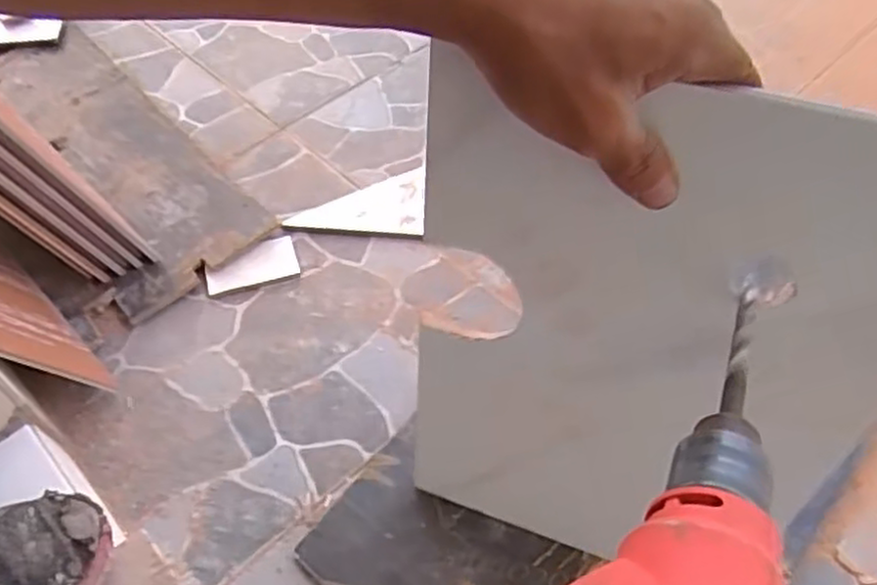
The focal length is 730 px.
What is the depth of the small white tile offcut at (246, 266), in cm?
75.9
